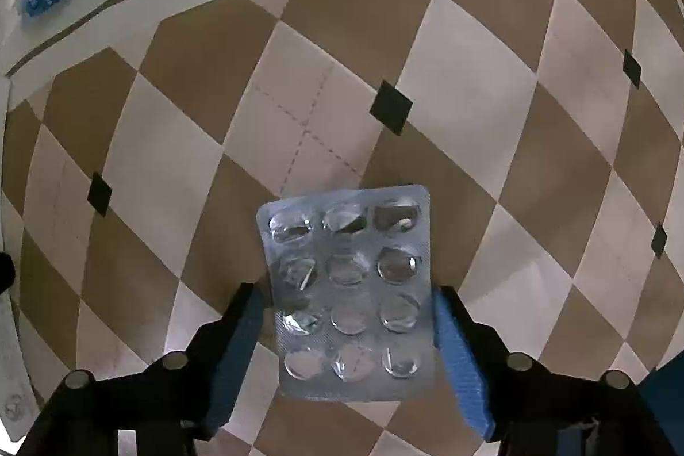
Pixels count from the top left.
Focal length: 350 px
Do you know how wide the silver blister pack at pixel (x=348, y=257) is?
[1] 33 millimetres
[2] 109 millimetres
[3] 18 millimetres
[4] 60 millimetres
4
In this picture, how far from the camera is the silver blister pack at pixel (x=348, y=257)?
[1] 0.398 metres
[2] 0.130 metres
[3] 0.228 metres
2
